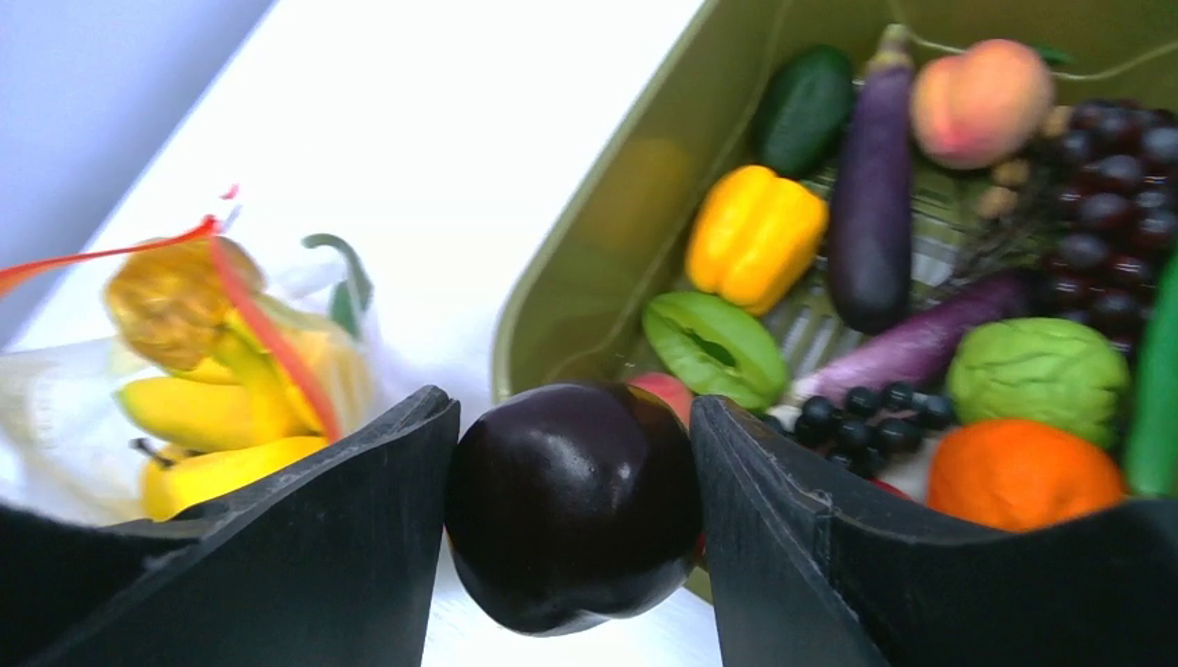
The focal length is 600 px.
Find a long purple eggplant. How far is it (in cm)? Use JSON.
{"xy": [868, 236], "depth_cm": 34.3}
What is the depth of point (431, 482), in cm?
11.7
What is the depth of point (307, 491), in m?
0.083
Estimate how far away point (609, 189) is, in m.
0.298
